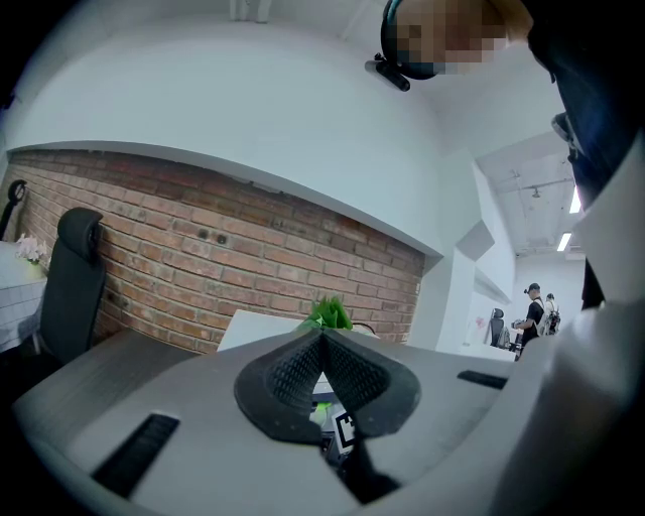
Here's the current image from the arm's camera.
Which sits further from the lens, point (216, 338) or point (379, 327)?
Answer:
point (379, 327)
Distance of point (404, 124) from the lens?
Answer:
69.5 centimetres
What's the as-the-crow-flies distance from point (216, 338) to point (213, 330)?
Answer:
3.3 centimetres
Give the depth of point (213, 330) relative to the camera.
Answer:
44.7 centimetres
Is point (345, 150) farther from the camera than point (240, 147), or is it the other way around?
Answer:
point (345, 150)
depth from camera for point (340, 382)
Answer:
8.2 centimetres
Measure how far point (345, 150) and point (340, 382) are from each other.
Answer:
66.2 centimetres
